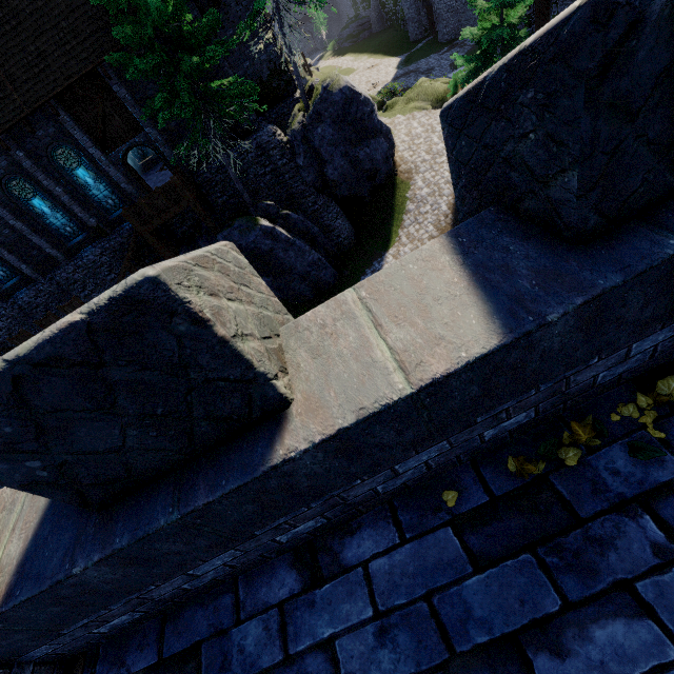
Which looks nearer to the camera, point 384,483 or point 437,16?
point 384,483

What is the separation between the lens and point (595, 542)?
5.82ft

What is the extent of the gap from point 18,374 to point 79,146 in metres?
22.2

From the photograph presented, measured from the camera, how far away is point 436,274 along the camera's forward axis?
1.97 m

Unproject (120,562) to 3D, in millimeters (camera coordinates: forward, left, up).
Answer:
(1821, 1170, -1221)

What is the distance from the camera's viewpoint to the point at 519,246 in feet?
6.01

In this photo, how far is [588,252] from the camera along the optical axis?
1628 mm

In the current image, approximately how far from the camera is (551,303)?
5.06 feet

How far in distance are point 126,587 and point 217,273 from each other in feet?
6.48

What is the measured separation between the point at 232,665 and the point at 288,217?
1935 centimetres

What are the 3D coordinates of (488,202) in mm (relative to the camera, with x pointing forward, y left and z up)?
(2219, -995, 884)

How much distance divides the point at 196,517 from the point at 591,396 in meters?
2.46

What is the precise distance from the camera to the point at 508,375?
1695 millimetres

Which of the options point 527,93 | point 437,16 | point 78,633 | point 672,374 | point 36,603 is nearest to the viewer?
point 527,93

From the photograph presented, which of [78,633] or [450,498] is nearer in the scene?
[450,498]

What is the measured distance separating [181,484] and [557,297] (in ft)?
6.92

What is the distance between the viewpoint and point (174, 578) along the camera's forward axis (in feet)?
7.13

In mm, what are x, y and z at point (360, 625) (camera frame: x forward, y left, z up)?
(1986, -140, -1698)

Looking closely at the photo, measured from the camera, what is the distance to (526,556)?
6.04ft

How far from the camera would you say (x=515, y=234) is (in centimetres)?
190

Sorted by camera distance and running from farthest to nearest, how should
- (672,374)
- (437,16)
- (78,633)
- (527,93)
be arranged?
1. (437,16)
2. (78,633)
3. (672,374)
4. (527,93)

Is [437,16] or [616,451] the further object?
[437,16]

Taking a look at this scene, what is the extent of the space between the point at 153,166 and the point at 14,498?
32.8 metres
